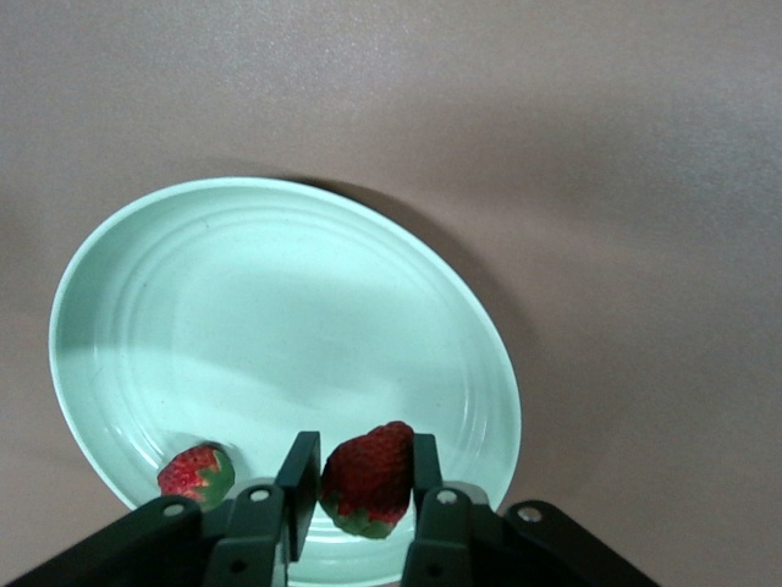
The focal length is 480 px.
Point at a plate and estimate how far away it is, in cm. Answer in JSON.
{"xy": [244, 307], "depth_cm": 20.0}
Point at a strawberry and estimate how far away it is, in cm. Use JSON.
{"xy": [367, 477], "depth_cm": 14.1}
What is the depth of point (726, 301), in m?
0.174
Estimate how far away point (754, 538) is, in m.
0.213
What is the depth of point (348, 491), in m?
0.141
